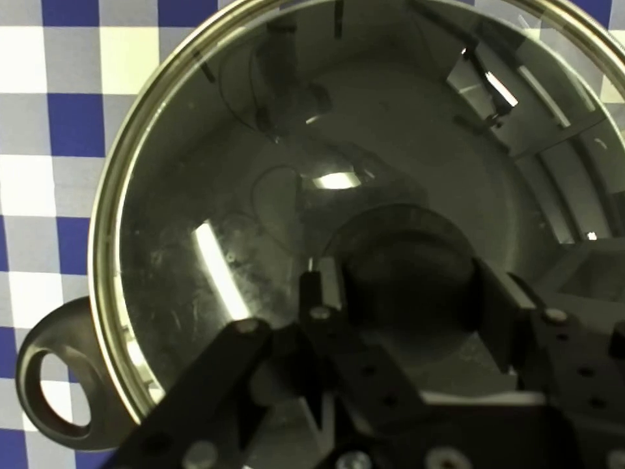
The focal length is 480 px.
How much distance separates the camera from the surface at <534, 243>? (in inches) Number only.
8.2

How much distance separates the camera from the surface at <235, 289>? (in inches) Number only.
8.2

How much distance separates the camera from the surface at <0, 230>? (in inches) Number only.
14.0

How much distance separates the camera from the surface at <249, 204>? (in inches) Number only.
8.1

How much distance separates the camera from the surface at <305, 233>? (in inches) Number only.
8.0

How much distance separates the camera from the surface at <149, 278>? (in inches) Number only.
8.2

